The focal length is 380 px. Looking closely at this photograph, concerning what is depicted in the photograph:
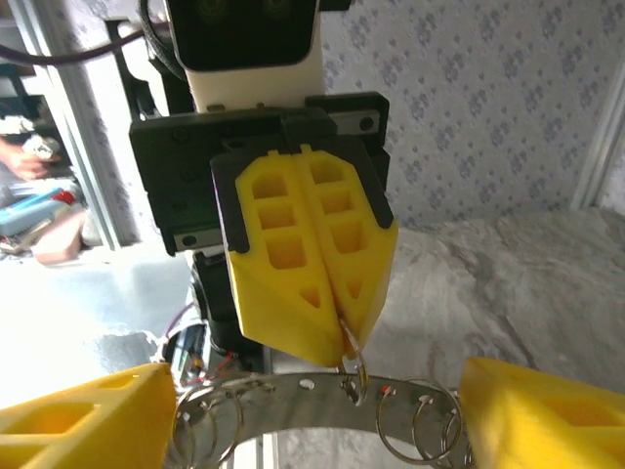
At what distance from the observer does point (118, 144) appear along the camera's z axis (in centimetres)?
67.5

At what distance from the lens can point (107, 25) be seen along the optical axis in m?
0.436

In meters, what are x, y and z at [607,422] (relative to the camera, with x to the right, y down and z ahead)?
(0.052, 0.033, 0.067)

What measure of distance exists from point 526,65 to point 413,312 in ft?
1.697

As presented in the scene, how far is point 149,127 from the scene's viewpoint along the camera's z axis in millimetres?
129

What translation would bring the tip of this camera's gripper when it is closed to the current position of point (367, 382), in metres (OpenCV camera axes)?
(0.013, 0.004, 0.007)

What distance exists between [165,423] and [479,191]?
0.848 m

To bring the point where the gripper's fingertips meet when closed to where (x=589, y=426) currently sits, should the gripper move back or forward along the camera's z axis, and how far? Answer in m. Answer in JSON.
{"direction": "back", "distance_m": 0.028}

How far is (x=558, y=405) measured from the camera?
0.235ft

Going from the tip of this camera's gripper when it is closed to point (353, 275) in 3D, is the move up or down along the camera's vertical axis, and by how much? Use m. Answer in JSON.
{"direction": "up", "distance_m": 0.024}

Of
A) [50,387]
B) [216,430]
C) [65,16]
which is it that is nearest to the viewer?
[216,430]

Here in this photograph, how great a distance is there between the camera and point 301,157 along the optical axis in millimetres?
126

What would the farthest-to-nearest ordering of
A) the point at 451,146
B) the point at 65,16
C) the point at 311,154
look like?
the point at 451,146 > the point at 65,16 > the point at 311,154

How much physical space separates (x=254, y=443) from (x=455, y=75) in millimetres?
675

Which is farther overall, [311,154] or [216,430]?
[311,154]

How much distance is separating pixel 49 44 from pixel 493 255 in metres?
0.793

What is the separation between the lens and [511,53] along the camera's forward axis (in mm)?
689

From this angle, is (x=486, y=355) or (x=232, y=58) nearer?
(x=232, y=58)

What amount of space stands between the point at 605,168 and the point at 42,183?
137.6 cm

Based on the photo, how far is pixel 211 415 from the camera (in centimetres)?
10.4

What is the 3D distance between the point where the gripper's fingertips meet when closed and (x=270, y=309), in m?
0.022

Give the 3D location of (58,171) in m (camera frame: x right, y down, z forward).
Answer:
(-0.718, -0.178, 1.061)

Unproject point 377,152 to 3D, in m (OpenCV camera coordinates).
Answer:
(0.028, -0.037, 0.171)

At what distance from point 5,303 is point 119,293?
18.4cm

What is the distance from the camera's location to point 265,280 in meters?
0.101

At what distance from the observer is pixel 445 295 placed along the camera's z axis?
1.932 ft
